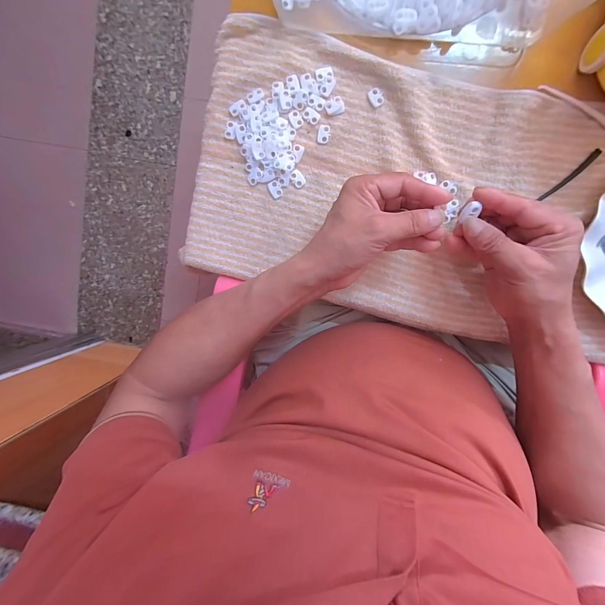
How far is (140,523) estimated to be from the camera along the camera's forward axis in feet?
0.67

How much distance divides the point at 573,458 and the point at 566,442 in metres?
0.01

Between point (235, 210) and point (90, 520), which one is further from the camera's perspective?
point (235, 210)

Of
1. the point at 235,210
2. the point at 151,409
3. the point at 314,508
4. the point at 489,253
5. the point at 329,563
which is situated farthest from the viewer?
the point at 235,210

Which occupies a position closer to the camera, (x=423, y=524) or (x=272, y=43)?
(x=423, y=524)

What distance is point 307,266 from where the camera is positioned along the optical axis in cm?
27.2

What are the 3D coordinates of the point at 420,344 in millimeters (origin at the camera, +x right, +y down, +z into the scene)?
(127, 45, 334)

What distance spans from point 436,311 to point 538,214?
13.3cm

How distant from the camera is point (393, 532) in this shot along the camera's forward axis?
20.6 cm

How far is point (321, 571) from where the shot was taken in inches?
7.38

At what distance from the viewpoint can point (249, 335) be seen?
0.31m

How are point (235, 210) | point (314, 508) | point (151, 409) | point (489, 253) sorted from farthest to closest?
point (235, 210) → point (151, 409) → point (489, 253) → point (314, 508)

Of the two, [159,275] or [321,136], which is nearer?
[321,136]

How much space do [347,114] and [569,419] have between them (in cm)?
37.5

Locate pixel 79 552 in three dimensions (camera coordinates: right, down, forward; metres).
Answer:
(-0.135, 0.151, 0.188)

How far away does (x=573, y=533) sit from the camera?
0.30 metres

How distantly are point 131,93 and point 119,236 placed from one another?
0.38 metres

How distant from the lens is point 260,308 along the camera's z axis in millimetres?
291

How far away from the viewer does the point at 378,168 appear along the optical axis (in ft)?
1.09

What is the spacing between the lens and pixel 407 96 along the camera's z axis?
12.48 inches

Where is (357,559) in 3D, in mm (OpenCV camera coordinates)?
(35, 162, 196)

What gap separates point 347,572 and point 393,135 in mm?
375

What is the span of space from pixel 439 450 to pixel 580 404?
0.15 meters
